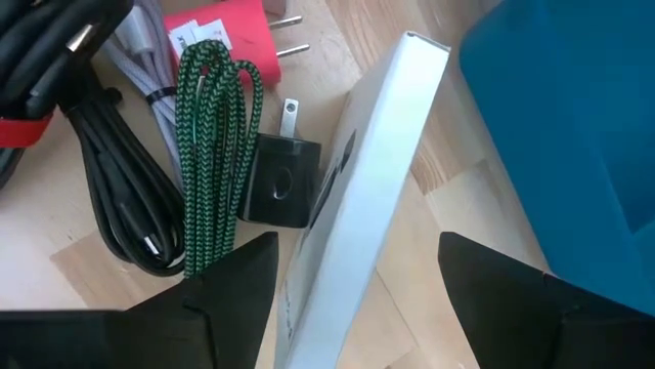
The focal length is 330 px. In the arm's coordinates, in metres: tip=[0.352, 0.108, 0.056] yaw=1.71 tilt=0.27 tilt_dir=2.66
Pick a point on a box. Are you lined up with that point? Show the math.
Box: pixel (358, 195)
Spot straight below the gripper: (361, 243)
Gap right in the image ≈ -0.004 m
Gap up in the image ≈ 0.019 m
Image right, in the arm's axes = (cos(yaw), sin(yaw)) = (cos(1.71), sin(1.71)) = (-0.139, 0.990)
Image up, in the arm's axes = (-sin(yaw), cos(yaw)) = (-0.990, -0.139)
Move = gap right * image right + gap up * image up = -0.004 * (-0.139, 0.990) + 0.019 * (-0.990, -0.139) = (-0.018, -0.007) m
Target = tip + move = (0.352, 0.108) + (-0.018, -0.007) = (0.334, 0.101) m
Length of the move = sqrt((-0.018)^2 + (-0.007)^2) = 0.019 m
Lined up (within 0.02 m)? 0.019 < 0.02, so yes
